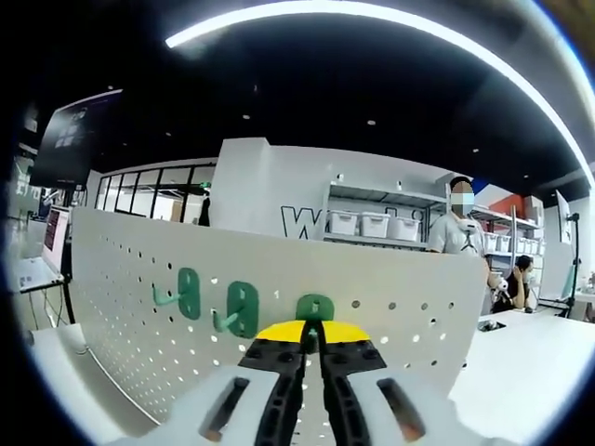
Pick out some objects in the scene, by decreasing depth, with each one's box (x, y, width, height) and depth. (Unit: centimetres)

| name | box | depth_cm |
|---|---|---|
| white storage bin | [329, 210, 29, 25] | 200.9 |
| white storage bin | [361, 212, 29, 26] | 195.3 |
| white storage bin | [388, 216, 32, 26] | 191.8 |

